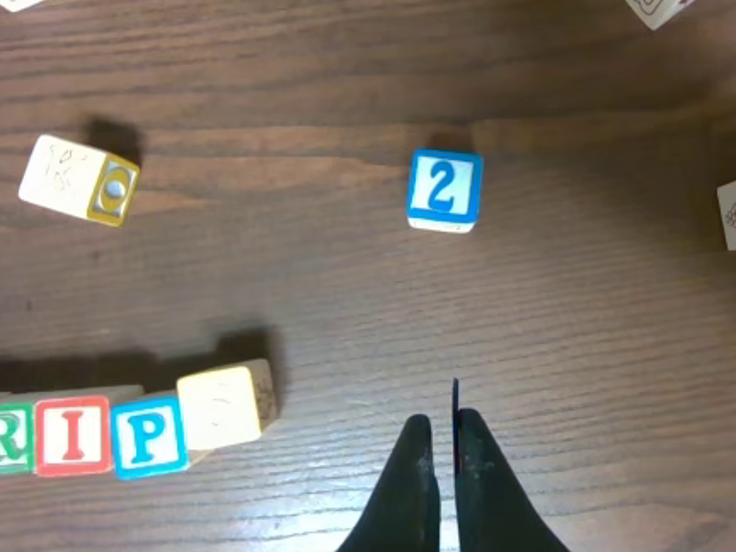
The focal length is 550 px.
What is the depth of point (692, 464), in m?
0.253
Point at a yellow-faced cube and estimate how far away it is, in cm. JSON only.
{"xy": [79, 183], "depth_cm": 23.1}
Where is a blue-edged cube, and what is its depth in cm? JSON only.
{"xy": [445, 174], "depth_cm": 23.2}
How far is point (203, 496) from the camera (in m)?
0.251
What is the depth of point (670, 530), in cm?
25.1
